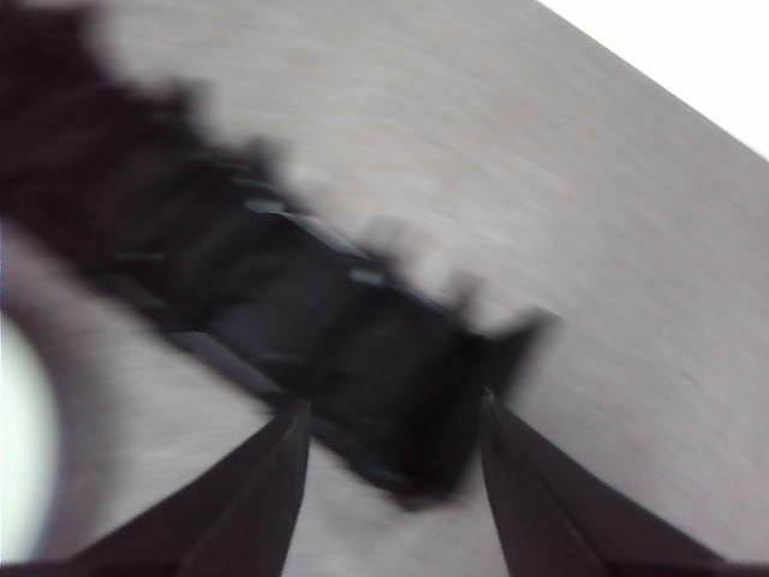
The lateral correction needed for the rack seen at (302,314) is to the left.
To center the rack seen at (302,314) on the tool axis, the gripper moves 58 mm left and 65 mm down.
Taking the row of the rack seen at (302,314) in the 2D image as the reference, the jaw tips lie below it.
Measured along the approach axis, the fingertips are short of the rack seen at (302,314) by 203 mm.
